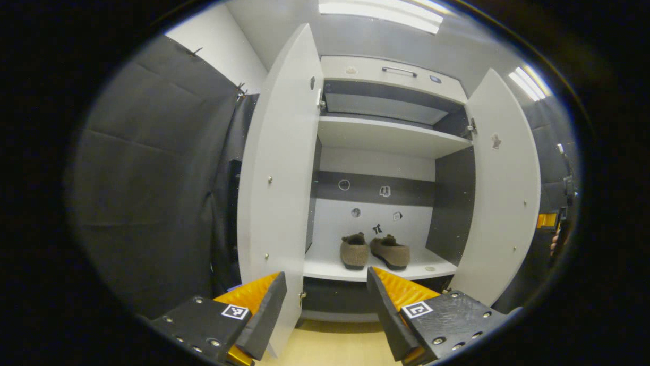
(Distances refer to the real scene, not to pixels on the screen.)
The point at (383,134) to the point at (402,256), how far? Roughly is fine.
around 0.42 metres
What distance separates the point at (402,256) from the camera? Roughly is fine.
around 0.40 metres
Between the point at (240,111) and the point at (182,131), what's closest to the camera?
the point at (182,131)
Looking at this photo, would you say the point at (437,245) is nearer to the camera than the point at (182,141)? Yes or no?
yes
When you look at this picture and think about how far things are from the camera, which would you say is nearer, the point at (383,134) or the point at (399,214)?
the point at (383,134)
